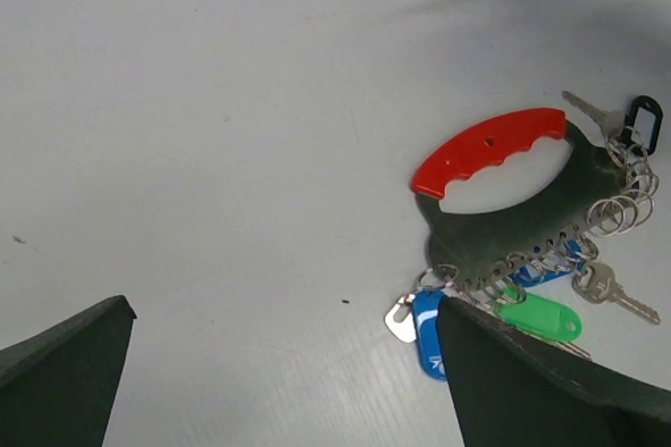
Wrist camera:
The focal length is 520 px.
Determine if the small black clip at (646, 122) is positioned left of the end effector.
no
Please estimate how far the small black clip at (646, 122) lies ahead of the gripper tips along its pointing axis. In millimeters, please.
In the pointing direction, the distance still to close between the jaws and the small black clip at (646, 122) is 195 millimeters.
